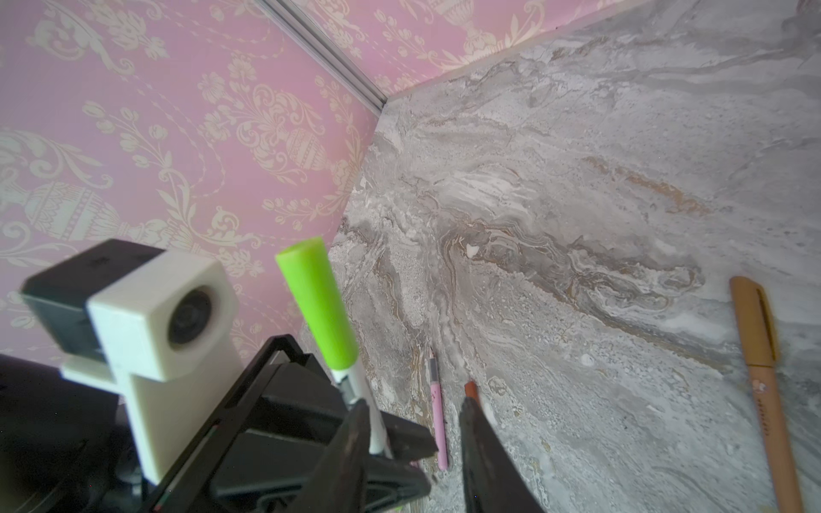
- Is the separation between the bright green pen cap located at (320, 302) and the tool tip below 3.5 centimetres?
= no
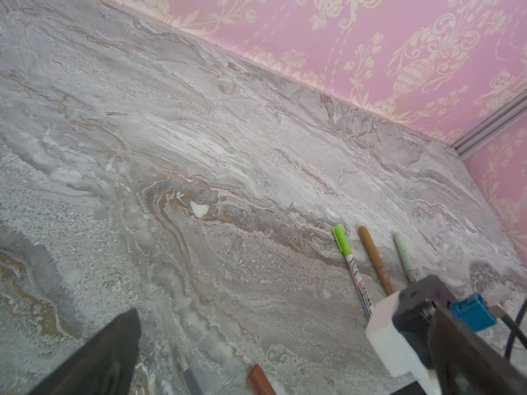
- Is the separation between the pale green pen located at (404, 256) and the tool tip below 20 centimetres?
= no
